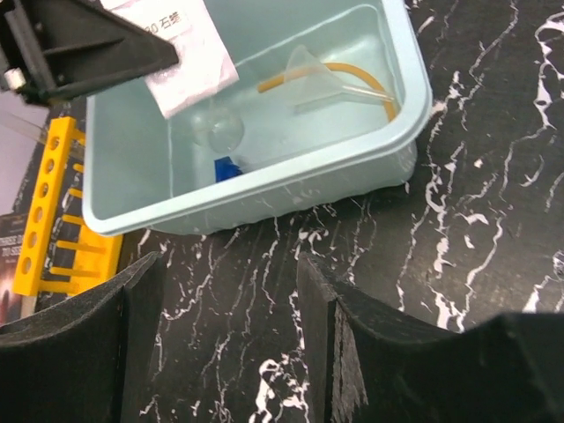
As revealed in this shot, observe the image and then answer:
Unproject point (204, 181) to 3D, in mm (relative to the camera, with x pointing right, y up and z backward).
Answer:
(-96, 37, -462)

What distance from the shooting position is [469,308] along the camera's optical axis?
315mm

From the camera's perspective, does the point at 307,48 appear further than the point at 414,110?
Yes

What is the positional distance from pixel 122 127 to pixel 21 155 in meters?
0.433

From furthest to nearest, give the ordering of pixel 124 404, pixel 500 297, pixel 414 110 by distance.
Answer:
pixel 500 297
pixel 414 110
pixel 124 404

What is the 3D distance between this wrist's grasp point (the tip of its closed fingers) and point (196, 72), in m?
0.158

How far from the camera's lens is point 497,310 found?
307mm

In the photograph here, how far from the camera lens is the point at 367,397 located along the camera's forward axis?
68 millimetres

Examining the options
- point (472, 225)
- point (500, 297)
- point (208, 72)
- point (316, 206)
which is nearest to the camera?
point (208, 72)

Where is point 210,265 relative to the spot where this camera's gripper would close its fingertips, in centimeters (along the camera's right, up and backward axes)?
(-6.2, -4.3, -28.2)

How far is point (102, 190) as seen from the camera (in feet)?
1.116

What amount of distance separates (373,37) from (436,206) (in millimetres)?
188

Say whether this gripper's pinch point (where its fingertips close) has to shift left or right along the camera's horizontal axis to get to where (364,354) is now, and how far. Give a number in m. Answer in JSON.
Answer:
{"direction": "right", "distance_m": 0.035}

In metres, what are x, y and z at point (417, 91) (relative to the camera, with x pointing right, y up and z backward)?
(0.075, 0.068, -0.222)

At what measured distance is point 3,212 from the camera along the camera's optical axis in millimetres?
686

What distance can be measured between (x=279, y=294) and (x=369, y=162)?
0.177m

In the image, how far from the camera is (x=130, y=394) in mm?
99

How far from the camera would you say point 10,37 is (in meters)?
0.207

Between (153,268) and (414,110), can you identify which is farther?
(414,110)

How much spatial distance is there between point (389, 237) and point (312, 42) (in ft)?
0.721

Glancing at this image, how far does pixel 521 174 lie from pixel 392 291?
0.456 ft

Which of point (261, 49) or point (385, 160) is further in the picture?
point (261, 49)

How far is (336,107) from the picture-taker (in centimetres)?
40.4

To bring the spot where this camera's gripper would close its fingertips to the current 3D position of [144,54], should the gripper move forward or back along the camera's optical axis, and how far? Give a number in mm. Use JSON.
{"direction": "forward", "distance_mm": 88}

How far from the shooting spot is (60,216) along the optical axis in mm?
574

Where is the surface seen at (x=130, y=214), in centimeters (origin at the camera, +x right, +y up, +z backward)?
(-12.2, -0.3, -29.8)

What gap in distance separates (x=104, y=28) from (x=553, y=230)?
1.137 ft
